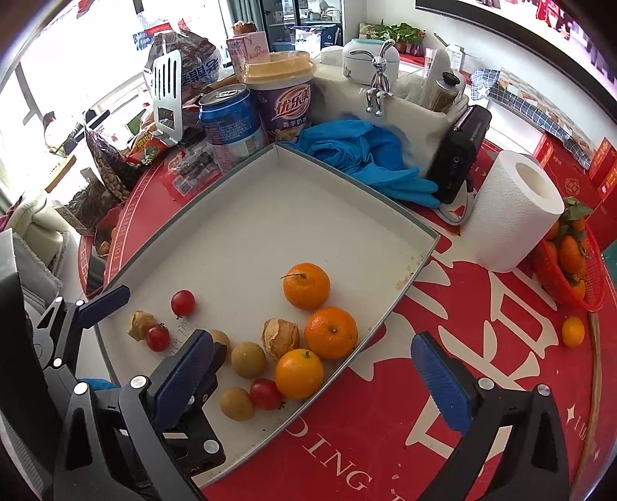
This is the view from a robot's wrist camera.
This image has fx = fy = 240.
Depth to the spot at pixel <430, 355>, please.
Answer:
Looks like 8.2 centimetres.
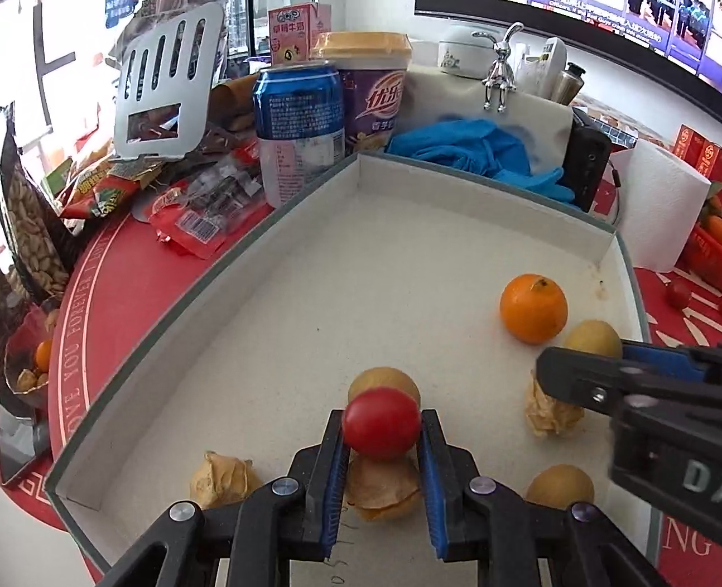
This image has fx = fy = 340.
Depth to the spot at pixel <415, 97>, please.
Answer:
Looks like 27.0 centimetres.
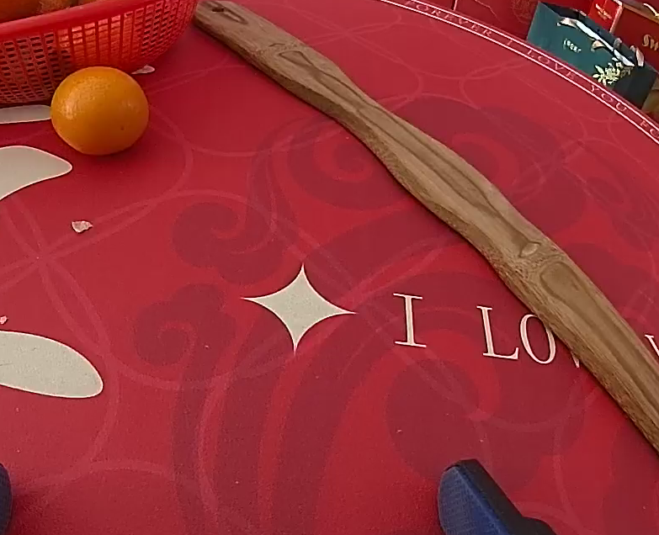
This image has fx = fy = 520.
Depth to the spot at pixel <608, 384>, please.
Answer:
Looks like 14.3 centimetres.
